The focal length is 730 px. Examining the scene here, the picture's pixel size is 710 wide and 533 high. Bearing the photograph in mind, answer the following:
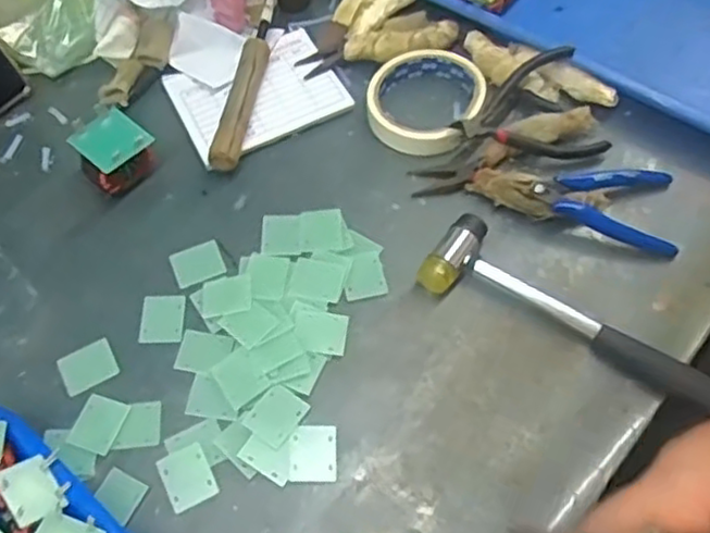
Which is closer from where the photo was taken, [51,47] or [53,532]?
[53,532]

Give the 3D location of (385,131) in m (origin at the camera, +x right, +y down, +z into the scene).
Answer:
(0.024, -0.105, 0.566)

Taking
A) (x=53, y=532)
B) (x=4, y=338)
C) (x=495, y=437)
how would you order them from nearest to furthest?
(x=53, y=532)
(x=495, y=437)
(x=4, y=338)

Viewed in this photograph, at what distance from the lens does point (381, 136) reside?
1.870 ft

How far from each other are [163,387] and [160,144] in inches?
8.06

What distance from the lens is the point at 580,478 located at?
0.443 m

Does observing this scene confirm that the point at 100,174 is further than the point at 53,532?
Yes

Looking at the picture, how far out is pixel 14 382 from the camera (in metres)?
0.486

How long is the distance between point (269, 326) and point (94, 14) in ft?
1.049

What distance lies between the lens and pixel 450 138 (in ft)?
1.822

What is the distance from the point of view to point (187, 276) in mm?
520

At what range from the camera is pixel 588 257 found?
1.749 feet

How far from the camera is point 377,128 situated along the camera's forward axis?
568 millimetres

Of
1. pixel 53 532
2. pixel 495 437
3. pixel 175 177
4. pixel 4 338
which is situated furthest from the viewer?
pixel 175 177

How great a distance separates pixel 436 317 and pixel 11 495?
0.283 m

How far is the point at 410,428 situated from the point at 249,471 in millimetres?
105

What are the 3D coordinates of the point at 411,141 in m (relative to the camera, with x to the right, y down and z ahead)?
(0.043, -0.096, 0.562)

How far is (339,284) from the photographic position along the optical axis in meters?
0.512

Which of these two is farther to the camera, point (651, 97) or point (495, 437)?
point (651, 97)

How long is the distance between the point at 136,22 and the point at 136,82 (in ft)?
0.172

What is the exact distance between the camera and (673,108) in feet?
1.834

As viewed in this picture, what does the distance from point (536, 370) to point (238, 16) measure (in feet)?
1.220

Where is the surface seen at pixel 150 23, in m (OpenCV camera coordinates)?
(-0.171, -0.203, 0.602)
